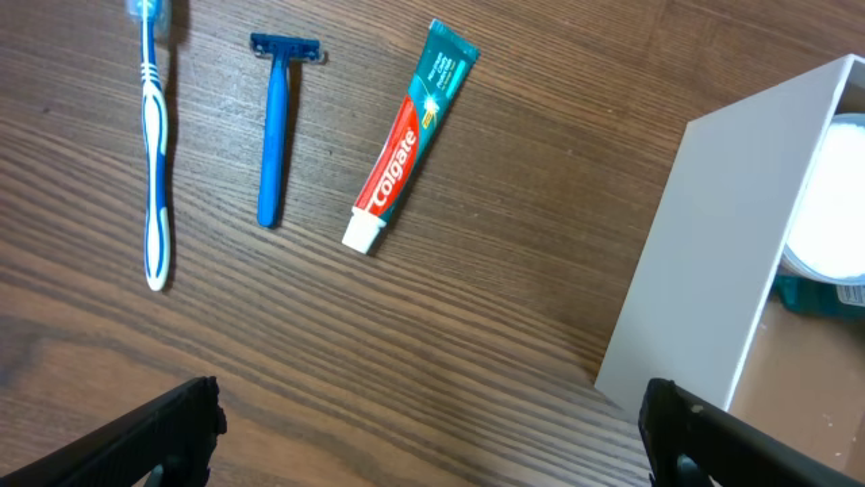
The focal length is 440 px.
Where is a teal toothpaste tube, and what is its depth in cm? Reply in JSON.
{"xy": [449, 56], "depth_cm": 26.2}
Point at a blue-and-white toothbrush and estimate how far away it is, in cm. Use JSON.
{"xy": [157, 249], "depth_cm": 25.5}
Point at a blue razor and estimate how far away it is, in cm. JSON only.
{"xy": [289, 49], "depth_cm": 25.5}
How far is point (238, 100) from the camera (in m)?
0.264
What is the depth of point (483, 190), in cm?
27.4
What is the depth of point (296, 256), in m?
0.267
